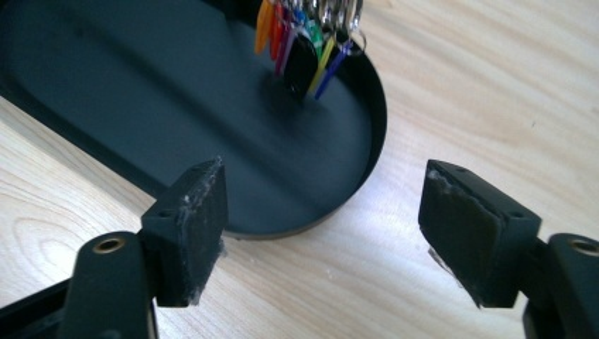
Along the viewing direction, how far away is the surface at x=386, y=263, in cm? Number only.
18.5
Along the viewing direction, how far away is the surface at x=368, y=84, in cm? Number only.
21.1
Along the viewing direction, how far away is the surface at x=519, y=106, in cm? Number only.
22.9
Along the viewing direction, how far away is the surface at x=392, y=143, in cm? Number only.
21.2
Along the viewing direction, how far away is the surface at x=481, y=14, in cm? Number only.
25.7
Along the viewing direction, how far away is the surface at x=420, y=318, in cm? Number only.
17.6
